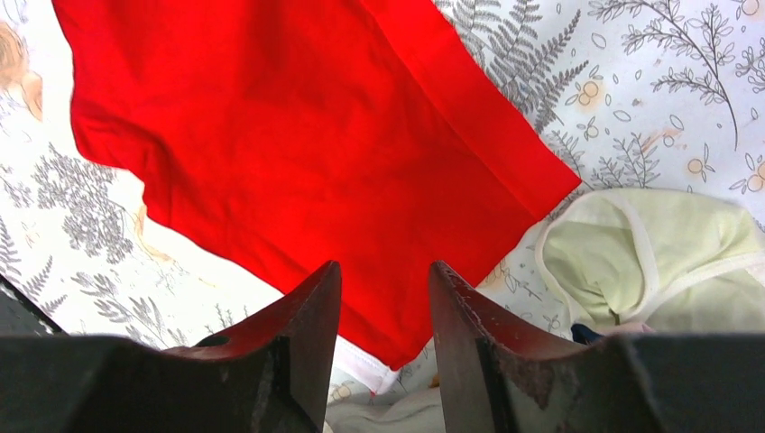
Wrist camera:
Query: Relative to where the hand is now, is the pale green garment at (651,253) left or right? Reply in plain English.
Result: Right, I think.
Query: With 4 inches more along my pointing direction, would I still be short of the pale green garment at (651,253)?
Result: No.
Query: Tell me the sideways distance I'd have to cover to line up with the red cloth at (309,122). Reply in plain English.
Result: 1.7 inches to the left to line up with the red cloth.
Query: From the camera, how far is the red cloth? Reply in plain English.
Result: Roughly 9.0 inches.
